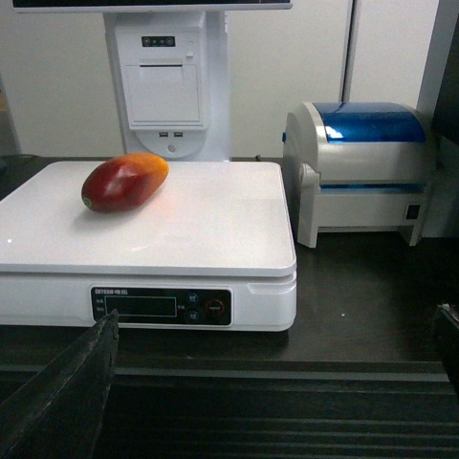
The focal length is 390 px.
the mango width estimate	0.060 m.
